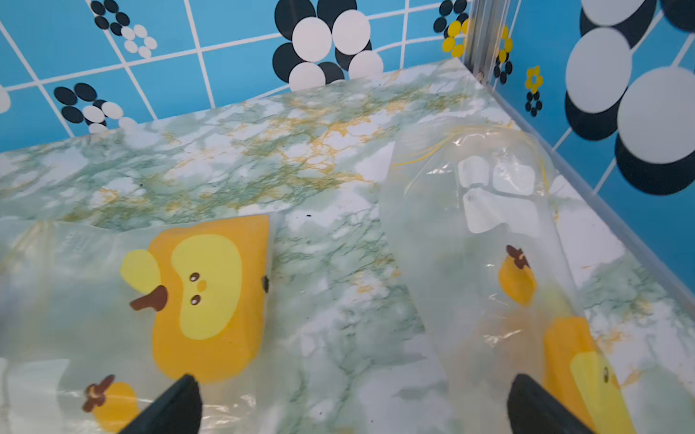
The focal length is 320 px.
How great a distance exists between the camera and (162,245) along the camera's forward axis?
260 millimetres

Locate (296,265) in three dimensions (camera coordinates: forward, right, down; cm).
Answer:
(28.4, -4.5, 4.0)

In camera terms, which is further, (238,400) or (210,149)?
(210,149)

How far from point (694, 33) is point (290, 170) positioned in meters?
0.366

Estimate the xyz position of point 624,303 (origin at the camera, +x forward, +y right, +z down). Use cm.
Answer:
(23.9, 20.6, 6.1)

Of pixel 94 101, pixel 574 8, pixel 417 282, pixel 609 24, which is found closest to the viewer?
pixel 417 282

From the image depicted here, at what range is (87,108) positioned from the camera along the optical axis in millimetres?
437

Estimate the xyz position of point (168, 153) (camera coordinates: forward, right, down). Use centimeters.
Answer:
(40.6, -23.0, -7.7)

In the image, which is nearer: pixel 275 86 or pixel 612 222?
pixel 612 222

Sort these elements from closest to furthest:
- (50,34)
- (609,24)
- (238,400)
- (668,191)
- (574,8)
(238,400), (668,191), (609,24), (574,8), (50,34)

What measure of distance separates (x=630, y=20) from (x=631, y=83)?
0.053m

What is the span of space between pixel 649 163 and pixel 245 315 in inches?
14.93

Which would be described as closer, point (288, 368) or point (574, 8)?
point (288, 368)

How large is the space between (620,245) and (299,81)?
0.435m

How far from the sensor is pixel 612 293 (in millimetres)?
245

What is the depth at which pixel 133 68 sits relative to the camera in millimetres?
417

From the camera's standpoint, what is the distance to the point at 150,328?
0.724 feet

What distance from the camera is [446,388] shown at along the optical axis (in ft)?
0.705

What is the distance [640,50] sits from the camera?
28.8cm

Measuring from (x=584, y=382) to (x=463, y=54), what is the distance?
497mm

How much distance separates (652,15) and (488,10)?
0.241m

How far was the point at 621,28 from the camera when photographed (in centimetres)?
30.1

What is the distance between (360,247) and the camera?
0.291 m
